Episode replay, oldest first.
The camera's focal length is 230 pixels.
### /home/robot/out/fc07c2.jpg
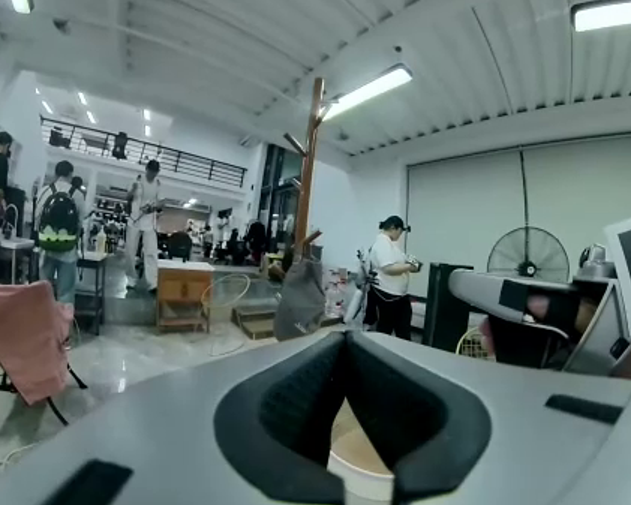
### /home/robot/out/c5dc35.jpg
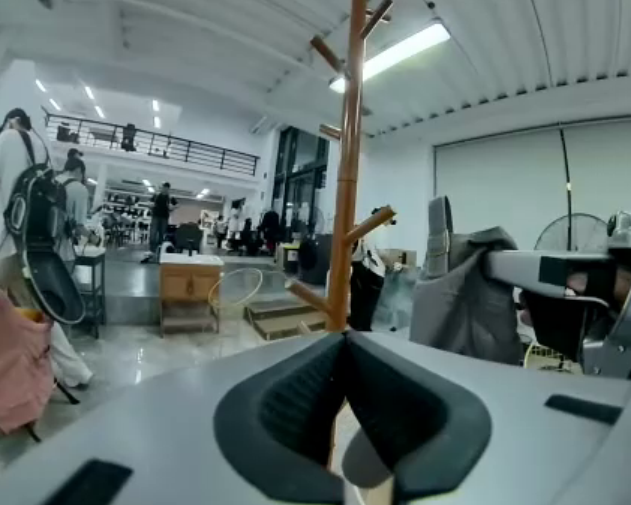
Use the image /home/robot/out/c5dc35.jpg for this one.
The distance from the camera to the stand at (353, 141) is 0.3 m.
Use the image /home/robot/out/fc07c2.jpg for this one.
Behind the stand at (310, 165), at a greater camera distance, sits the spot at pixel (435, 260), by 2.6 m.
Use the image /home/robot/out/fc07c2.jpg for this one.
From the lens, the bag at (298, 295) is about 0.7 m away.
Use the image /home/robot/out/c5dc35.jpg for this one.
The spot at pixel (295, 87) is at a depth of 2.5 m.
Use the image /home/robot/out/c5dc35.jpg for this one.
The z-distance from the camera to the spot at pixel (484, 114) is 2.2 m.
